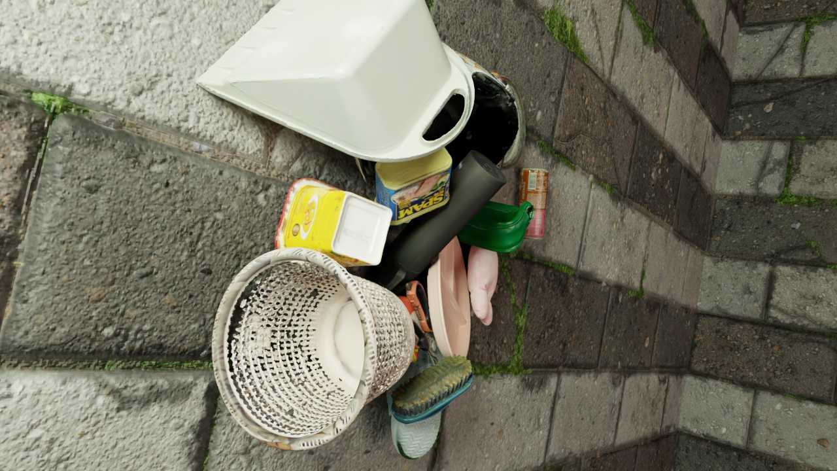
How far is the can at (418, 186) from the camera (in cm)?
78.8
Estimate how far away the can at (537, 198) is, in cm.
125.7
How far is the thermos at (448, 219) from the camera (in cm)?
87.7
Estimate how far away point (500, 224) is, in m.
1.04
